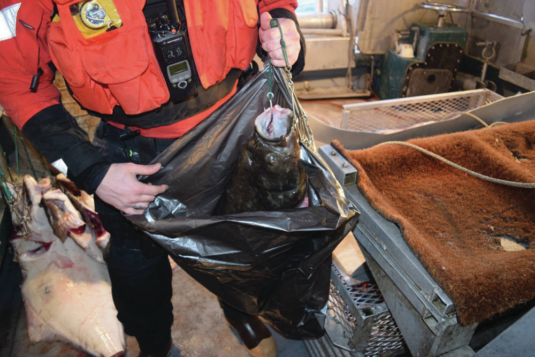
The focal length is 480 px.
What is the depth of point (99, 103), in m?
1.11
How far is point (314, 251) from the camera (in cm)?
110.3
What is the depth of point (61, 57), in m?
1.03
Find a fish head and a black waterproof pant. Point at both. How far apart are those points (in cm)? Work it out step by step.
Fish head: pixel (274, 150), depth ≈ 107.2 cm
Black waterproof pant: pixel (136, 251), depth ≈ 124.2 cm
Offset in the image plane ≈ 43.6 cm
Depth offset = 124.2 - 107.2 = 17.0 cm
Total distance = √(offset in the image plane² + depth offset²) = √(43.6² + 17.0²) = 46.8 cm
